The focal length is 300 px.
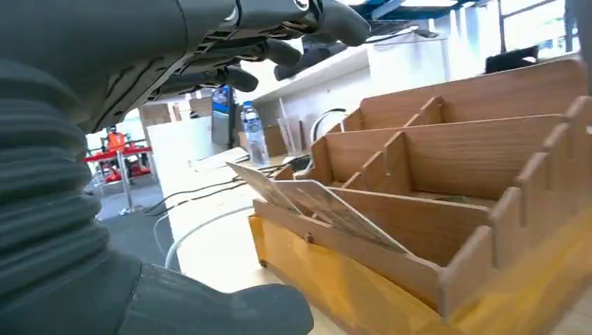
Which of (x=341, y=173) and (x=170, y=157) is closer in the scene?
(x=341, y=173)

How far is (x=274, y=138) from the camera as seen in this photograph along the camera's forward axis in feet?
3.69

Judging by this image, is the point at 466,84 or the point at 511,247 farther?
the point at 466,84

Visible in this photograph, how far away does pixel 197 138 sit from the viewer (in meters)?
1.52

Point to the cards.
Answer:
(317,205)

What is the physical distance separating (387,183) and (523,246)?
0.11 metres

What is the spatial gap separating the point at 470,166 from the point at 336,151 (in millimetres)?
132

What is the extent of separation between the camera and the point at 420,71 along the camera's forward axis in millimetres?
574

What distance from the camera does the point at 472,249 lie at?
11.8 cm

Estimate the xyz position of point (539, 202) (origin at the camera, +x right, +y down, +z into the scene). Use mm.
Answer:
(114, 14, 144)

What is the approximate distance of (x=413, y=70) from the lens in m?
0.57

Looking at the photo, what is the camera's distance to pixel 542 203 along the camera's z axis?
14.5 centimetres

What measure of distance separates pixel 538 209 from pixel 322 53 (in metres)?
0.65

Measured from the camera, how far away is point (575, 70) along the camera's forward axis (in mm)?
187

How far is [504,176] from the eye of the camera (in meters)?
0.19

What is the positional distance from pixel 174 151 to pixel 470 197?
1485mm

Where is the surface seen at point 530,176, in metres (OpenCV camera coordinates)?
(0.104, 0.001, 0.136)

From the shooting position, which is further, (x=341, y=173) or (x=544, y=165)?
(x=341, y=173)
